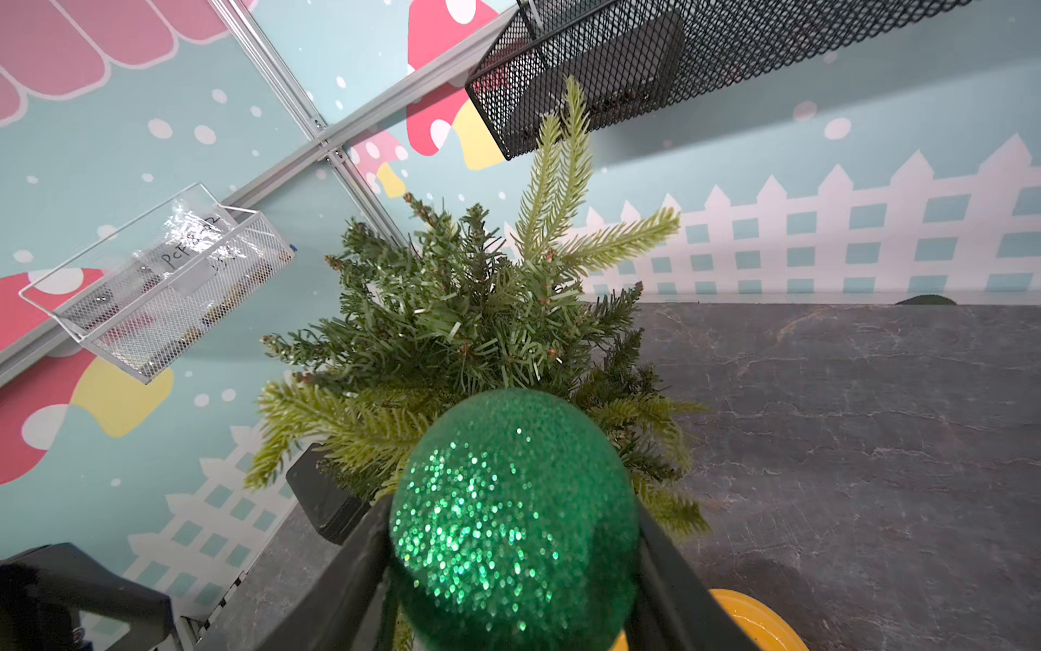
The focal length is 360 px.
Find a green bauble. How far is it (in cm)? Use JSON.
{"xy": [515, 530], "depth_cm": 7.4}
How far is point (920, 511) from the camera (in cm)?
30.9
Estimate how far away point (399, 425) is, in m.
0.15
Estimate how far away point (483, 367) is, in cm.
18.4
